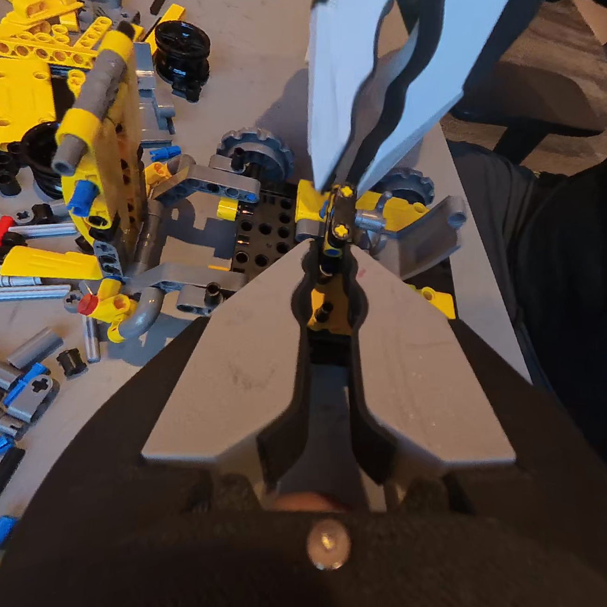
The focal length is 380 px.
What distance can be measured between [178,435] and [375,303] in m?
0.056

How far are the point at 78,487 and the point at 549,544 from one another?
0.072 meters

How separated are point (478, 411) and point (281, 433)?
3.8 centimetres

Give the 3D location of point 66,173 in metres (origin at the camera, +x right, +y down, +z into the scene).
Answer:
(-0.056, -0.032, 0.093)

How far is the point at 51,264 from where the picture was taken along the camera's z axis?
0.518 feet

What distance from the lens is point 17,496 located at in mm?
134

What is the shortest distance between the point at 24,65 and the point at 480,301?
0.275 m

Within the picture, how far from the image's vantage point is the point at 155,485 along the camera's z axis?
6.4cm

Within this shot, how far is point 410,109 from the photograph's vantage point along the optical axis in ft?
0.455

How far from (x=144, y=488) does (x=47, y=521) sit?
0.013m

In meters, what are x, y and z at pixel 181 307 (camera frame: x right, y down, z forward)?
(-0.043, 0.001, 0.139)

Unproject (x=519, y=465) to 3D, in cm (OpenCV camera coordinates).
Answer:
(3.7, 2.7, 6.2)

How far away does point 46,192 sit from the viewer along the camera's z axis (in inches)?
6.93

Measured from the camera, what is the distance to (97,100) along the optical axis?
0.097 metres

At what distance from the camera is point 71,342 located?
0.157 m

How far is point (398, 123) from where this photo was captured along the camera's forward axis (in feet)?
0.460

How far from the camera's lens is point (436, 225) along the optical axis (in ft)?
0.459
